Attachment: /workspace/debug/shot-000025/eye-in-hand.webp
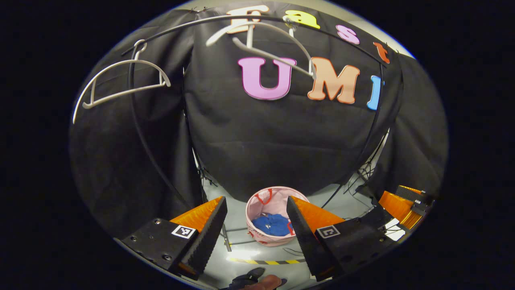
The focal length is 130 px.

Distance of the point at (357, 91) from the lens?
50.7 cm

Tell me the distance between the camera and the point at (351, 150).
67.8 cm

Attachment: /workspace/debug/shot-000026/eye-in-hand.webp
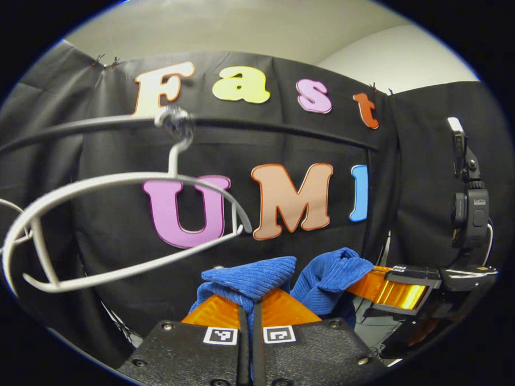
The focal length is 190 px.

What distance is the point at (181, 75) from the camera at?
54.5 cm

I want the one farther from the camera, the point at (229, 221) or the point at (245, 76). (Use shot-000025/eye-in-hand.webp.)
the point at (229, 221)

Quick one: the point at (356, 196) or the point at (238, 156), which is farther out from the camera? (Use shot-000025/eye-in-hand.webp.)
the point at (356, 196)

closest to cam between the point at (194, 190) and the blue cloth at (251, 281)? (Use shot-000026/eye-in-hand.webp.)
the blue cloth at (251, 281)

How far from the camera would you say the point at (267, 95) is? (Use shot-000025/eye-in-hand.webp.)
60.5 cm

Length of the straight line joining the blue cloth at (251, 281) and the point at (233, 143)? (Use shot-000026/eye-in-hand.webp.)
55.2 cm

